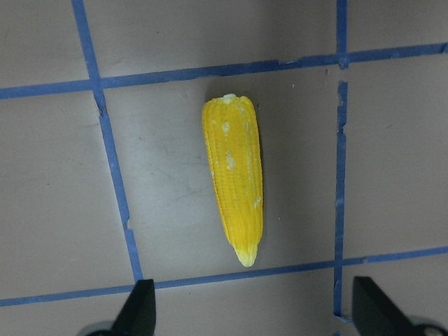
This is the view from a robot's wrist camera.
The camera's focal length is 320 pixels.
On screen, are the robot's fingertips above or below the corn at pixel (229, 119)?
Below

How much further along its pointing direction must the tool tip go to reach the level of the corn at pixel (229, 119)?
Approx. 12.8 centimetres

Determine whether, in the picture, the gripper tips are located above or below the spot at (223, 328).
Above

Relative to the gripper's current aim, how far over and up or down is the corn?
1.0 centimetres to the left, 8.7 centimetres up

